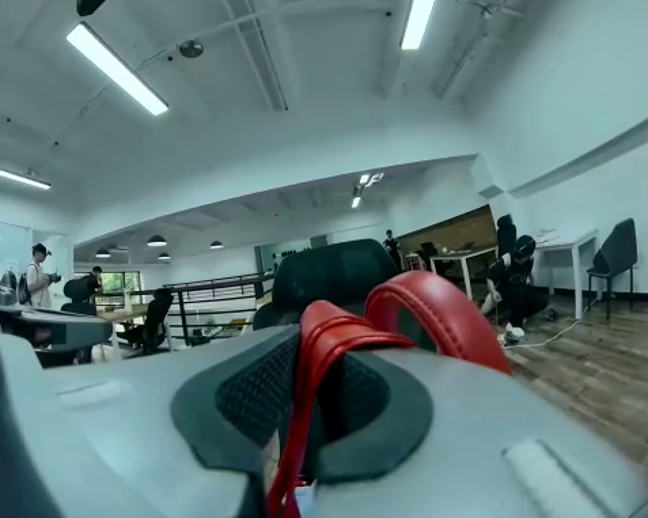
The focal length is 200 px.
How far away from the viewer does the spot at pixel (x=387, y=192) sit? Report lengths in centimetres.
The camera is 477.2 centimetres from the spot at pixel (x=387, y=192).

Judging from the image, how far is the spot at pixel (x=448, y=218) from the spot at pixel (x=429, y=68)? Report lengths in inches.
Estimated: 118.6 inches.

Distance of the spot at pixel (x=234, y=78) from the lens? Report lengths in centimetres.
I'd say 185.6 centimetres.

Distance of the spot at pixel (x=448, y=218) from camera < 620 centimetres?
yes

